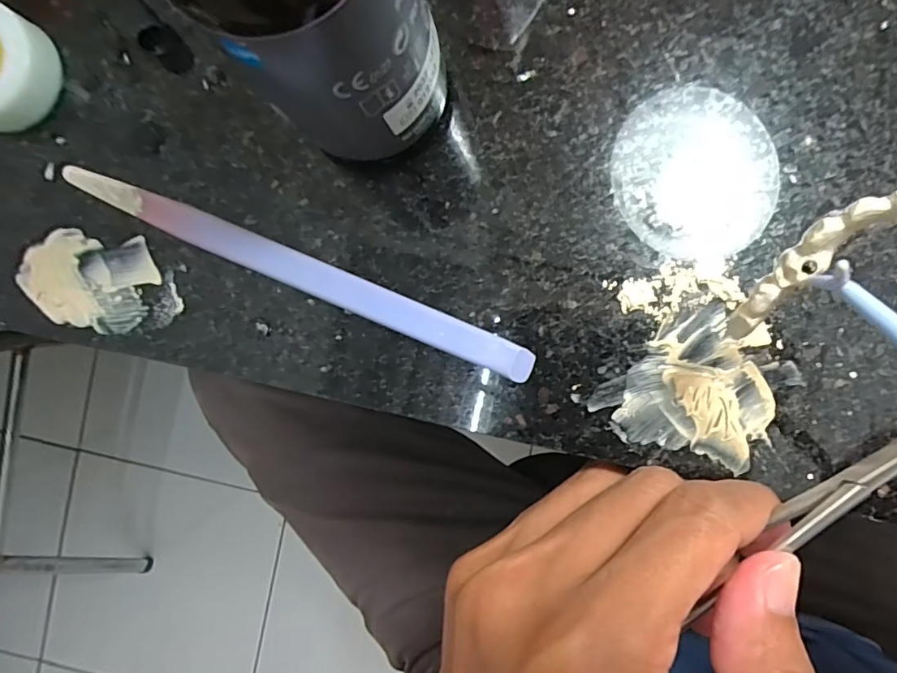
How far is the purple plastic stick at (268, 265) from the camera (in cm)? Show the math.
Opposite edges: (60, 170), (533, 369)
Physical size: about 14.4 cm
Apparent size = sqrt((533 - 60)^2 + (369 - 170)^2) = 513 px
Focal length: about 530 px
Distance from the camera = focal length * physical size / apparent size = 530 * 14.4 / 513 = 14.9 cm
